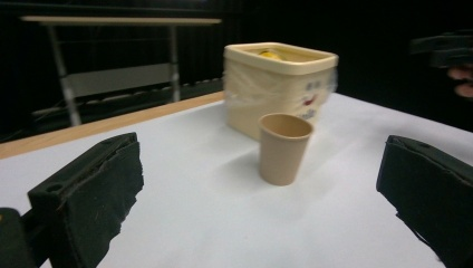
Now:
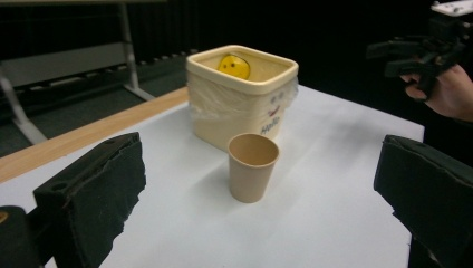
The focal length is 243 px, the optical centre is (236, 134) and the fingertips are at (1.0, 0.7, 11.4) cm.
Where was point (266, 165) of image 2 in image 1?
[299, 137]
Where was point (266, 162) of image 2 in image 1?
[299, 135]
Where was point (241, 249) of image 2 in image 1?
[267, 225]
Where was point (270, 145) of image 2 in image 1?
[304, 124]
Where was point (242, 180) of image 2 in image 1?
[273, 156]
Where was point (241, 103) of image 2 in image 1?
[276, 85]
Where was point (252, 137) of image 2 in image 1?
[285, 117]
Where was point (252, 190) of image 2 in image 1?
[283, 168]
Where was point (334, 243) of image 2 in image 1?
[371, 233]
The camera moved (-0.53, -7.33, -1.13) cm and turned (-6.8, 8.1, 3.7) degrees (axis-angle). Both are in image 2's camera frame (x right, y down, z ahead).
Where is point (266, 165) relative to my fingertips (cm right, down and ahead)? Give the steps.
Same point in image 1: (299, 137)
Lens distortion: small
Corrected for the turn = (299, 137) rotated by (6.8, -8.1, -3.7) degrees = (263, 105)
Parallax in y = 105 - 165 = -60 px
Pixels from centre = 105 - 134 = -29 px
Depth = (focal length · move down - pixels from centre · move ahead) / parallax = (243 · (-7.33) - (-29) · (-1.13)) / (-60) = (-1781.19 - 32.77) / (-60) = -1813.96 / (-60) = 30.2 cm
Right of the camera = (x - centre x) · depth / focal length = (266 - 236) · 30.2 / 243 = 3.7 cm
Down from the camera = (y - centre y) · depth / focal length = (165 - 134) · 30.2 / 243 = 3.9 cm
From the fingertips = (right, down, depth) - fingertips = (3.7, 3.9, 30.2) - (1.0, 0.7, 11.4) = (2.7, 3.2, 18.8) cm
Would closing now pinch that exact spot? no
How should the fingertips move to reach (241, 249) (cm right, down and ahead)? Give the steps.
Same point in image 1: (267, 225)
Lens distortion: small
Corrected for the turn = (267, 225) rotated by (6.8, -8.1, -3.7) degrees = (237, 192)
Parallax in y = 192 - 249 = -57 px
Pixels from centre = 192 - 134 = 58 px
Depth = (focal length · move down - pixels from centre · move ahead) / parallax = (243 · (-7.33) - 58 · (-1.13)) / (-57) = (-1781.19 - (-65.54)) / (-57) = -1715.65 / (-57) = 30.1 cm
Right of the camera = (x - centre x) · depth / focal length = (241 - 236) · 30.1 / 243 = 0.6 cm
Down from the camera = (y - centre y) · depth / focal length = (249 - 134) · 30.1 / 243 = 14.2 cm
From the fingertips = (right, down, depth) - fingertips = (0.6, 14.2, 30.1) - (1.0, 0.7, 11.4) = (-0.4, 13.5, 18.7) cm
Would closing now pinch that exact spot? no
